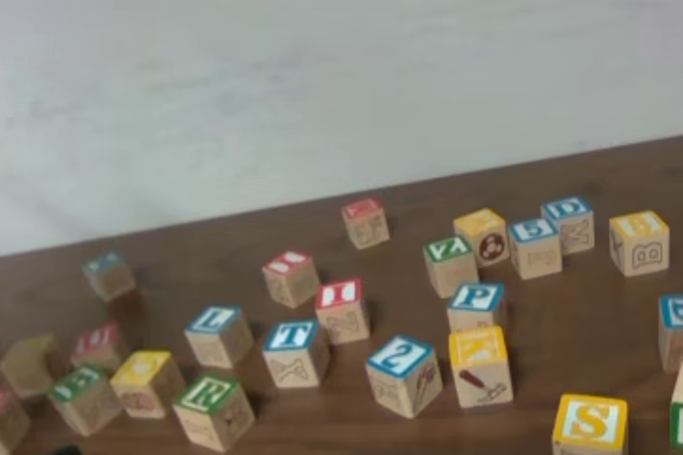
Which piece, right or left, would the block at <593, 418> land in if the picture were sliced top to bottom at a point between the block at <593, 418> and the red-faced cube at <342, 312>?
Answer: Right.
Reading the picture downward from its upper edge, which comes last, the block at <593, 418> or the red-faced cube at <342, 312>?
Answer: The block.
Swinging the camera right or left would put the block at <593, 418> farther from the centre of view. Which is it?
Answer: Left.
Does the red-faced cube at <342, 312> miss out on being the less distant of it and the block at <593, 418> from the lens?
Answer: Yes.
